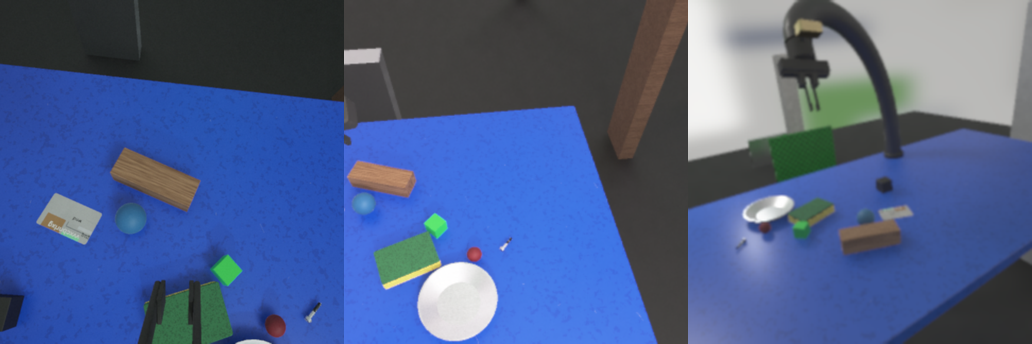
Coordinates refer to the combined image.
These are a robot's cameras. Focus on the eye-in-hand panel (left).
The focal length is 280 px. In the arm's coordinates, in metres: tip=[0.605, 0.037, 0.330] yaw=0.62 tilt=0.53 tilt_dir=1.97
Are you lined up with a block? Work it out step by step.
Block: pixel (155, 179)
Spot straight below the gripper: (165, 279)
Offset right in the picture ~ -0.025 m
Offset up in the picture ~ 0.149 m
Picture right, in the arm's axes = (cos(yaw), sin(yaw)) = (cos(0.62), sin(0.62)) = (0.814, 0.581)
Picture up, in the arm's axes = (-sin(yaw), cos(yaw)) = (-0.581, 0.814)
Move = offset right * picture right + offset up * picture up = -0.025 * (0.814, 0.581) + 0.149 * (-0.581, 0.814) = (-0.107, 0.107) m
New position = tip + move = (0.605, 0.037) + (-0.107, 0.107) = (0.498, 0.144) m
Distance to move = sqrt((-0.107)**2 + 0.107**2) = 0.151 m
Lined up (within 0.02 m)? 0.151 >= 0.02, so no
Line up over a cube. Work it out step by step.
Cube: pixel (226, 270)
Spot straight below the gripper: (165, 279)
Offset right in the picture ~ 0.089 m
Offset up in the picture ~ 0.015 m
Picture right, in the arm's axes = (cos(yaw), sin(yaw)) = (cos(0.62), sin(0.62)) = (0.814, 0.581)
Picture up, in the arm's axes = (-sin(yaw), cos(yaw)) = (-0.581, 0.814)
Move = offset right * picture right + offset up * picture up = 0.089 * (0.814, 0.581) + 0.015 * (-0.581, 0.814) = (0.064, 0.064) m
New position = tip + move = (0.605, 0.037) + (0.064, 0.064) = (0.669, 0.101) m
Distance to move = sqrt(0.064**2 + 0.064**2) = 0.091 m
Already lined up (within 0.02 m)? 0.091 >= 0.02, so no
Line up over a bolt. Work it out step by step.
Bolt: pixel (312, 313)
Spot straight below the gripper: (165, 279)
Offset right in the picture ~ 0.231 m
Offset up in the picture ~ -0.047 m
Picture right, in the arm's axes = (cos(yaw), sin(yaw)) = (cos(0.62), sin(0.62)) = (0.814, 0.581)
Picture up, in the arm's axes = (-sin(yaw), cos(yaw)) = (-0.581, 0.814)
Move = offset right * picture right + offset up * picture up = 0.231 * (0.814, 0.581) + (-0.047) * (-0.581, 0.814) = (0.215, 0.096) m
New position = tip + move = (0.605, 0.037) + (0.215, 0.096) = (0.820, 0.133) m
Distance to move = sqrt(0.215**2 + 0.096**2) = 0.235 m
Already lined up (within 0.02 m)? 0.235 >= 0.02, so no
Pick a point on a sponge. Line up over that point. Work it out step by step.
Sponge: pixel (178, 317)
Spot straight below the gripper: (165, 279)
Offset right in the picture ~ 0.020 m
Offset up in the picture ~ -0.049 m
Picture right, in the arm's axes = (cos(yaw), sin(yaw)) = (cos(0.62), sin(0.62)) = (0.814, 0.581)
Picture up, in the arm's axes = (-sin(yaw), cos(yaw)) = (-0.581, 0.814)
Move = offset right * picture right + offset up * picture up = 0.020 * (0.814, 0.581) + (-0.049) * (-0.581, 0.814) = (0.045, -0.028) m
New position = tip + move = (0.605, 0.037) + (0.045, -0.028) = (0.650, 0.009) m
Distance to move = sqrt(0.045**2 + (-0.028)**2) = 0.053 m
Already lined up (within 0.02 m)? 0.053 >= 0.02, so no
